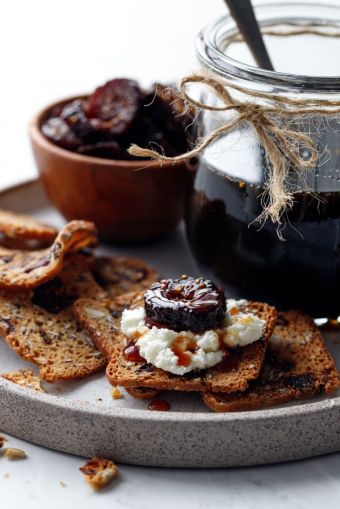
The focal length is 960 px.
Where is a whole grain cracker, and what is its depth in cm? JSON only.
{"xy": [194, 378], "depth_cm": 35.3}
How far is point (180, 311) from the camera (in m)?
0.353
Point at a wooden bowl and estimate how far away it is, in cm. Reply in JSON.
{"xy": [110, 189], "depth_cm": 44.3}
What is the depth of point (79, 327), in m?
0.398
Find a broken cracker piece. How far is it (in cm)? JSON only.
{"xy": [99, 472], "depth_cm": 34.0}
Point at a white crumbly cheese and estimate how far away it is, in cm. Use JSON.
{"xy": [185, 340], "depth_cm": 35.5}
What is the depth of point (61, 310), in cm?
40.5
